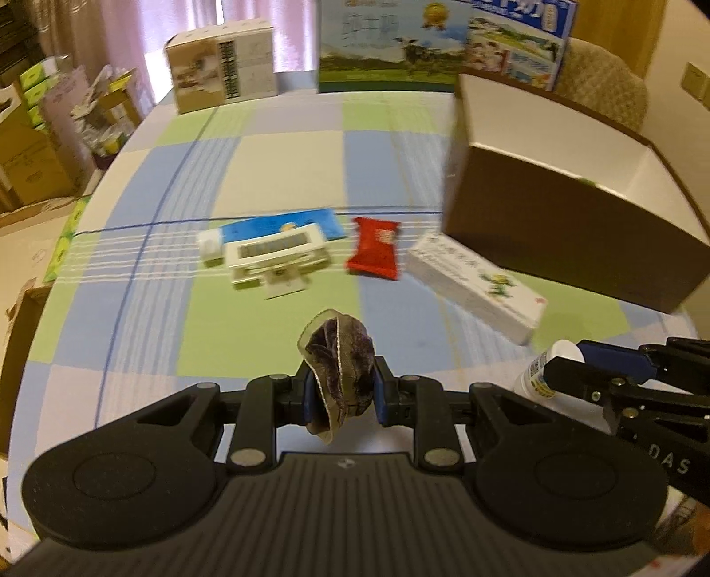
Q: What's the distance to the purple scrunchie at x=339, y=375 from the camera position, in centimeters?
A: 12.6
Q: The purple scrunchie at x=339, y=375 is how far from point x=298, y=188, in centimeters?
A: 27.6
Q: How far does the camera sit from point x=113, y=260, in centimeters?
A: 29.0
